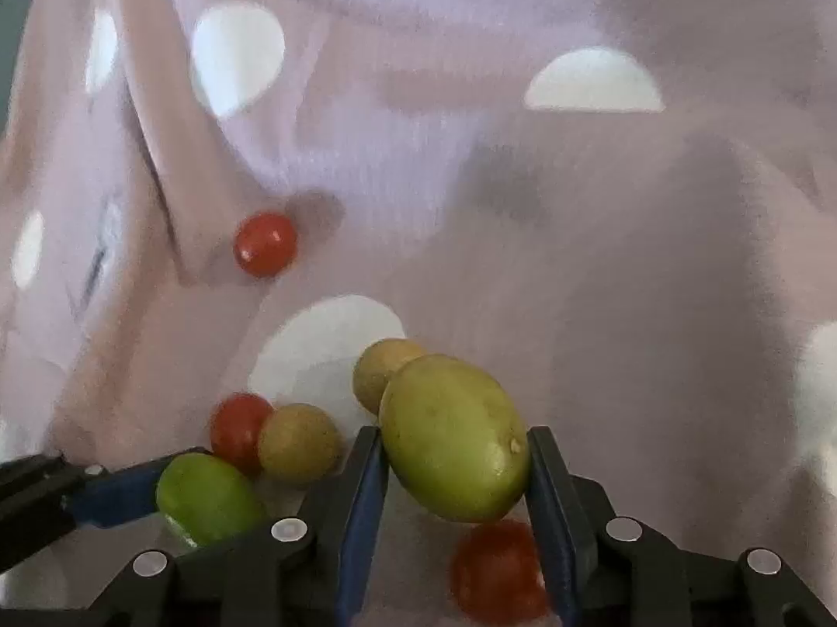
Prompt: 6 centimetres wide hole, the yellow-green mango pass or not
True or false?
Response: True

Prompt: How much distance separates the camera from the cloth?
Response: That's 21.5 centimetres.

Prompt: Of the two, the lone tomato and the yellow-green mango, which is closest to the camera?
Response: Should be the yellow-green mango.

